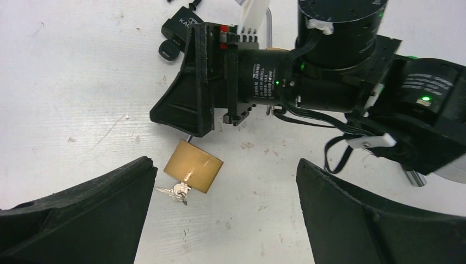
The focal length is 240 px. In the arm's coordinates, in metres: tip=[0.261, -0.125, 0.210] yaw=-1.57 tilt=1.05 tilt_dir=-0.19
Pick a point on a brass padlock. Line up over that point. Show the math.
Brass padlock: at (193, 166)
Going straight down, the gripper lands at: (185, 164)
Gap right in the image ≈ 0.009 m
Gap up in the image ≈ -0.002 m
Image right, in the arm's axes = (cos(yaw), sin(yaw)) = (cos(-1.57), sin(-1.57)) = (0.001, -1.000)
Image up, in the arm's axes = (-sin(yaw), cos(yaw)) = (1.000, 0.001)
Move = gap right * image right + gap up * image up = 0.009 * (0.001, -1.000) + (-0.002) * (1.000, 0.001) = (-0.002, -0.009) m
New position = tip + move = (0.261, -0.125) + (-0.002, -0.009) = (0.259, -0.134) m
Distance to move = sqrt((-0.002)^2 + (-0.009)^2) = 0.009 m
Lined up before the move (within 0.02 m)? 0.009 < 0.02, so yes
